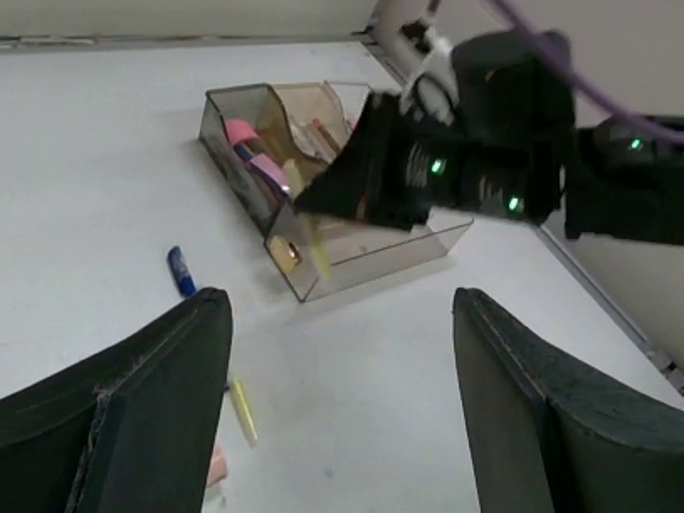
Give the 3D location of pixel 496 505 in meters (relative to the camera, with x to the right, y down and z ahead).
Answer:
(0.024, 0.039, 0.104)

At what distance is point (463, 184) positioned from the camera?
434 mm

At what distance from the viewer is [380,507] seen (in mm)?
533

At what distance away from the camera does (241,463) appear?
510 mm

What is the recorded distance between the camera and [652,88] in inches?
30.62

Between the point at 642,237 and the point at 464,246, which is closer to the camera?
the point at 642,237

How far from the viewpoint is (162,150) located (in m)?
0.690

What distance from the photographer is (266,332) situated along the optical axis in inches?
23.57

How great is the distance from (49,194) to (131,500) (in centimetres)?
56.4

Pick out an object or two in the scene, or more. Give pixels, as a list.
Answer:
- clear compartmented tray (387, 256)

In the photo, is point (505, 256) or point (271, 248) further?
point (505, 256)

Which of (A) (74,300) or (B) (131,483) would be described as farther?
(A) (74,300)

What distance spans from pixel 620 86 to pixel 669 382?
37.4 cm

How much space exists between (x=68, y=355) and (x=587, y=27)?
71.0cm

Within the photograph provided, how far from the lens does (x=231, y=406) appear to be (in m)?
0.538

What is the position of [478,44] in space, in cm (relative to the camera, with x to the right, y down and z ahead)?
(8.2, -12.8, 39.0)

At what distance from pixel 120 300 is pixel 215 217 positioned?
5.56 inches

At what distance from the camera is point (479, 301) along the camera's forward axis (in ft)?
0.425
